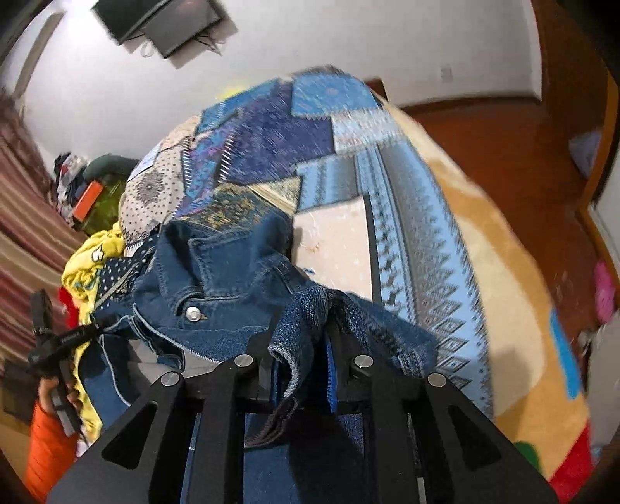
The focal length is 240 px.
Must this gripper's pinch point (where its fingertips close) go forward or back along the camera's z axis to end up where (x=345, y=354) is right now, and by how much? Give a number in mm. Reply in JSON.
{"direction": "back", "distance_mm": 49}

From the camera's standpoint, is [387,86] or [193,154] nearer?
[193,154]

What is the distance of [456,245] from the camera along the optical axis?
176mm

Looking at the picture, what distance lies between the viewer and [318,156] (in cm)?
38.3

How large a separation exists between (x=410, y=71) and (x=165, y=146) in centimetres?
131.1

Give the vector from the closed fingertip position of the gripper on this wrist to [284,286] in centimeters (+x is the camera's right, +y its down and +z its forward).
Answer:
(-1.8, -0.9, 8.6)

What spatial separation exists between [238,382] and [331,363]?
0.105ft

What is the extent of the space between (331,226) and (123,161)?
1717 millimetres

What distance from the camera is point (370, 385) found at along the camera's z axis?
0.065 meters

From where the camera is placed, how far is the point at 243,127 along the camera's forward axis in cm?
43.1

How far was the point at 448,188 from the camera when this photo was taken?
21.4cm

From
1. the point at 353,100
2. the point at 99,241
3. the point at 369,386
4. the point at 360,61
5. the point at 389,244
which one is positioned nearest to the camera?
the point at 369,386

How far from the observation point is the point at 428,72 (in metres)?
0.935

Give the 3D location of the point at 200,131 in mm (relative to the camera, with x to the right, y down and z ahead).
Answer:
(-286, -348, 557)

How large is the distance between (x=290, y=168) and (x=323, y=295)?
1.087ft

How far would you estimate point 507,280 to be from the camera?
0.144 m

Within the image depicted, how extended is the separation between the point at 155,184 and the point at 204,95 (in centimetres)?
92.8

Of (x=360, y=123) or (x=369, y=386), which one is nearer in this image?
(x=369, y=386)

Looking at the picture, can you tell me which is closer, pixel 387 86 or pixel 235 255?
pixel 235 255

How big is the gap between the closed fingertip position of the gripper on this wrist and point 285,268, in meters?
0.097

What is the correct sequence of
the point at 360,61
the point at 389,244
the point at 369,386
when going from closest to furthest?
the point at 369,386, the point at 389,244, the point at 360,61

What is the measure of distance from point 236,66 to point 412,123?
1.103m

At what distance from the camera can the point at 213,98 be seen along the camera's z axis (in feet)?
3.598

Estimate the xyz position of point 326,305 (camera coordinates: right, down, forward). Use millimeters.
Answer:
(10, 21, 101)

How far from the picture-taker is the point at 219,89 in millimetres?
1057

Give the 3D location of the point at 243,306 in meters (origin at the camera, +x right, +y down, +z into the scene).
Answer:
(-0.058, 0.048, 0.225)

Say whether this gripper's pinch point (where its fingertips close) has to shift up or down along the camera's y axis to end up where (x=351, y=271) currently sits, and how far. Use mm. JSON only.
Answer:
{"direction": "up", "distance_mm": 23}
